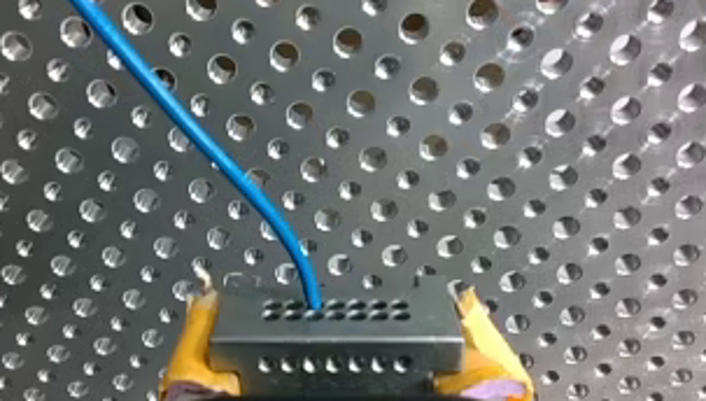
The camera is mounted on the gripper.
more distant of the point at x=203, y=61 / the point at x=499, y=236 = point at x=499, y=236
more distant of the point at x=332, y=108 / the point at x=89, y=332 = point at x=89, y=332
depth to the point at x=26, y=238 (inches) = 9.8
